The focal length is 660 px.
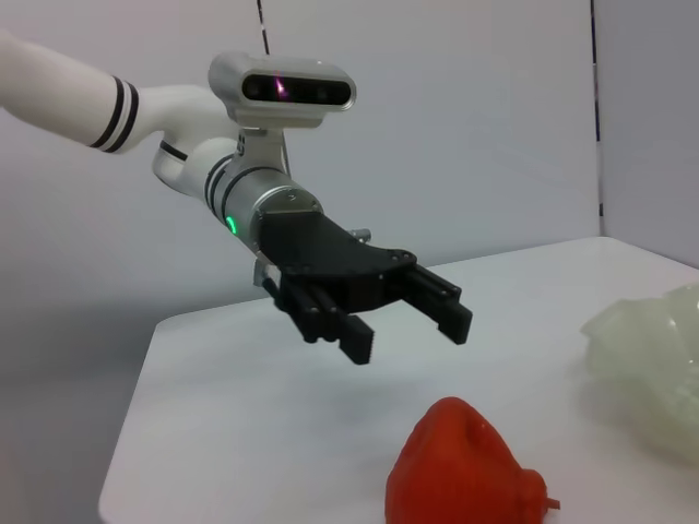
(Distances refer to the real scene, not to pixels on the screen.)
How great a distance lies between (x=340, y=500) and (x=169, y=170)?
287mm

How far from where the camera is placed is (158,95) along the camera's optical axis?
0.516m

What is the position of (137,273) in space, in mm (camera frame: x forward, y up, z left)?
(816, -13, 270)

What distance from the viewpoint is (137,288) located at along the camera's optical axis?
2.696 feet

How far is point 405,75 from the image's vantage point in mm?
818

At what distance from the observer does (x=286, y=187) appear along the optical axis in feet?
1.429

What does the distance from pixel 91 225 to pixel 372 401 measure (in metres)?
0.445

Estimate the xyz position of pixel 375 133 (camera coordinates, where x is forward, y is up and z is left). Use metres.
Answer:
(0.833, 0.163, -0.023)

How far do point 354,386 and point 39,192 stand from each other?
0.460 m

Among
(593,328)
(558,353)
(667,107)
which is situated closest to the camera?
(593,328)

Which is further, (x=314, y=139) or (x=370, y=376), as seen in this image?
(x=314, y=139)

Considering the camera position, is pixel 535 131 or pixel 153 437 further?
pixel 535 131

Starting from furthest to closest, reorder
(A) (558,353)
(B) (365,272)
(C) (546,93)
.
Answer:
1. (C) (546,93)
2. (A) (558,353)
3. (B) (365,272)

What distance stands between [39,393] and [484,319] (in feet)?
1.853

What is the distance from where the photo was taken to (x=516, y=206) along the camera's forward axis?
2.904 feet

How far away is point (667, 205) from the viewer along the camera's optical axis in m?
0.763

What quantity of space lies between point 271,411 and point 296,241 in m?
0.204

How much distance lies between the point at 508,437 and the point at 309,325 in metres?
0.202

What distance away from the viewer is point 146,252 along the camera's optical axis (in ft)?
2.660

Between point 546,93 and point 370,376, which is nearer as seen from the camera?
point 370,376

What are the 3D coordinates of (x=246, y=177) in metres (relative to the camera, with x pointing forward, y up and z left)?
(0.451, 0.059, 0.075)

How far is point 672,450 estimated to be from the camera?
423 millimetres

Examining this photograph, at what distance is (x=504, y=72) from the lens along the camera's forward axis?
2.733 ft
